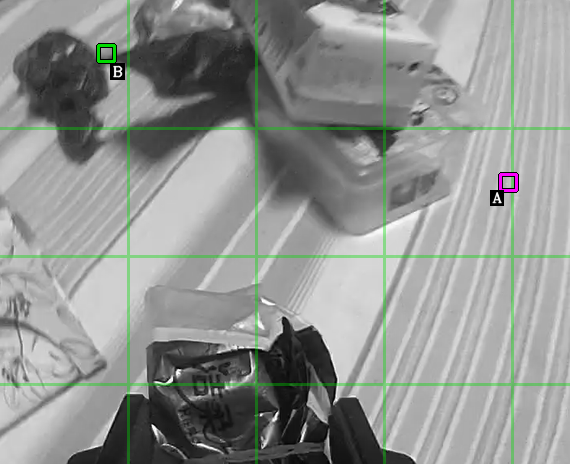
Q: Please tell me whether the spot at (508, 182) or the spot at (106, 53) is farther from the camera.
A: spot at (106, 53)
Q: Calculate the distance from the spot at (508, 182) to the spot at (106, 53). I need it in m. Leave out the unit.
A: 0.253
